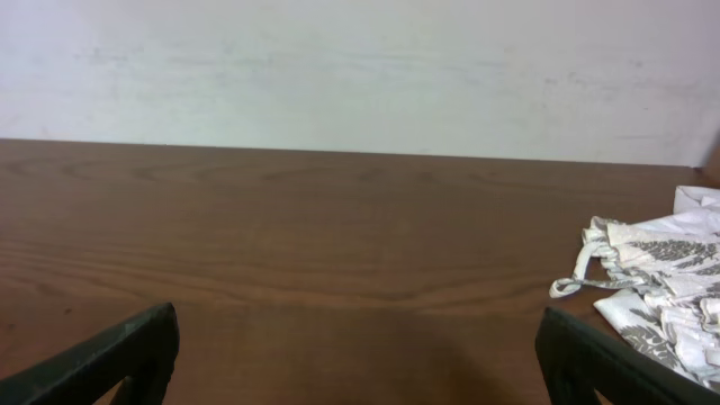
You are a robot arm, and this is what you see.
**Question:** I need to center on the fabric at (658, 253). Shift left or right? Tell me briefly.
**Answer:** Right for the fabric at (658, 253).

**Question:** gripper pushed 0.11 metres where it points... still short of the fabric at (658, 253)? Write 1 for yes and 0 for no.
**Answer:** 1

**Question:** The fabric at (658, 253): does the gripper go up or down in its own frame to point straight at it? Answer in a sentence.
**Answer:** The gripper should go down.

